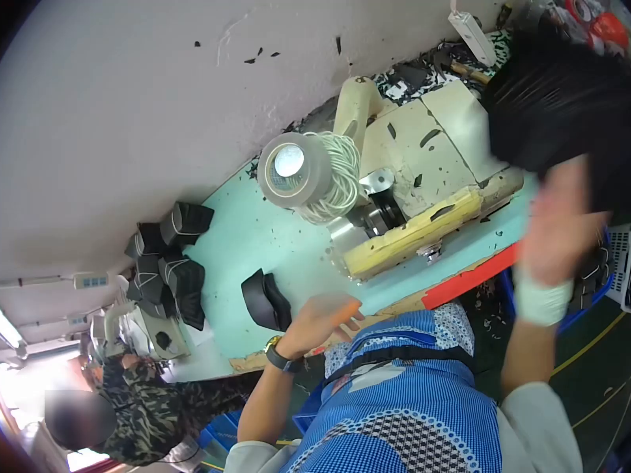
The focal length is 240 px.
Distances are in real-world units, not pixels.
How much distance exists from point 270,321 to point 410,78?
68.7 centimetres

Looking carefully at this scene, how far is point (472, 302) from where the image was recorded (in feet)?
3.483

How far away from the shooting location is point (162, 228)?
647mm

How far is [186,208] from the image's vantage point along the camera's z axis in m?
0.612

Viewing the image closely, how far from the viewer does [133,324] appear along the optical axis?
2.500 ft

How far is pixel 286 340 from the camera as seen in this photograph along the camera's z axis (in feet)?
1.079

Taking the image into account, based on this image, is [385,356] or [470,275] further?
[470,275]

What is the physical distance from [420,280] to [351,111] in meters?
0.369

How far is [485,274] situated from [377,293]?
9.58 inches

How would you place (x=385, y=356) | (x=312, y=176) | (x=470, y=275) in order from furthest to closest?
(x=470, y=275) > (x=385, y=356) > (x=312, y=176)

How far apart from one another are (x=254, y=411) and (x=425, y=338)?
0.310 metres

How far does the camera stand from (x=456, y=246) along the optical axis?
444mm

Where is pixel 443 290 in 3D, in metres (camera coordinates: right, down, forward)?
(0.269, 0.114, 0.450)

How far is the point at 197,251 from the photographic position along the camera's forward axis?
74.4 centimetres

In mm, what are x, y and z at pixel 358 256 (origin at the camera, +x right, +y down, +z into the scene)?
(68, 31, 381)

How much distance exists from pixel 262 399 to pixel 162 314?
0.613 meters

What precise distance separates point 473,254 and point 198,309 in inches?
30.56

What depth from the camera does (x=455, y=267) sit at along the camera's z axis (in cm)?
44.2

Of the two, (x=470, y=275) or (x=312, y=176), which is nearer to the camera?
(x=312, y=176)

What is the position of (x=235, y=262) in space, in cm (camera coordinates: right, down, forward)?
(-23.2, 7.4, 67.1)

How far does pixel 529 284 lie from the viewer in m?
0.156

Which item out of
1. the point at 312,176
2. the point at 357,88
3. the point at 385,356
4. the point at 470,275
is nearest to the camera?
the point at 312,176
